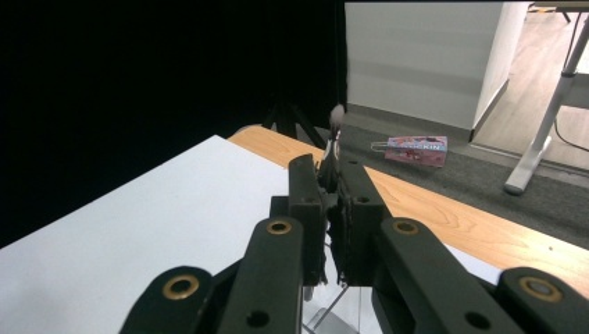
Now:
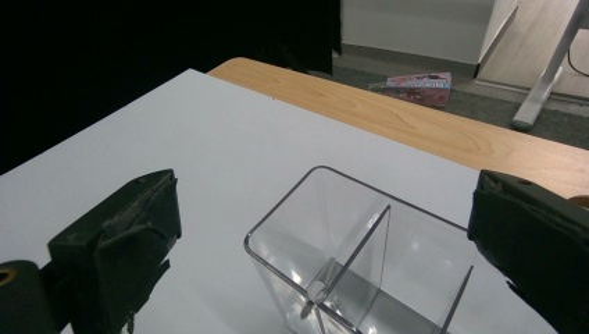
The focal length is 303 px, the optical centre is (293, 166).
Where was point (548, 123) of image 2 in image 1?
[538, 188]
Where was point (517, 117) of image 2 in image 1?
[509, 182]
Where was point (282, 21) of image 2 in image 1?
[294, 84]
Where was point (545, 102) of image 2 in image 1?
[535, 169]
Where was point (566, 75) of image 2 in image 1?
[554, 144]
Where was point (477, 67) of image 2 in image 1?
[471, 132]
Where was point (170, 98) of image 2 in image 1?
[198, 160]
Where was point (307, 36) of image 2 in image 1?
[316, 98]
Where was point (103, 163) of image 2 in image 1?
[142, 215]
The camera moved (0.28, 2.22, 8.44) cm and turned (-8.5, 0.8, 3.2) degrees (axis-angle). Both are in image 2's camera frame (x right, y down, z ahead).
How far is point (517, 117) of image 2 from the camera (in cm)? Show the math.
In image 1: (509, 182)
Lens distortion: small
Corrected for the turn = (509, 182) rotated by (8.5, -0.8, -3.2) degrees = (503, 125)
Shift in x = 503 - 517 = -14 px
Pixels from centre = 503 - 293 = 210 px
Depth = (focal length * move right - pixels from centre * move ahead) / shift = (303 * 0.28 - 210 * 8.44) / (-14) = (84.84 - 1772.4) / (-14) = -1687.56 / (-14) = 120.5 cm
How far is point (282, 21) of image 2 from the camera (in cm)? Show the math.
In image 1: (294, 84)
Lens distortion: small
Corrected for the turn = (294, 84) rotated by (8.5, -0.8, -3.2) degrees = (284, 34)
Shift in y = 34 - 21 = 13 px
Pixels from centre = 34 - 166 = -132 px
Depth = (focal length * move down - pixels from centre * move ahead) / shift = (303 * 2.22 - (-132) * 8.44) / 13 = (672.66 - (-1114.08)) / 13 = 1786.74 / 13 = 137.4 cm
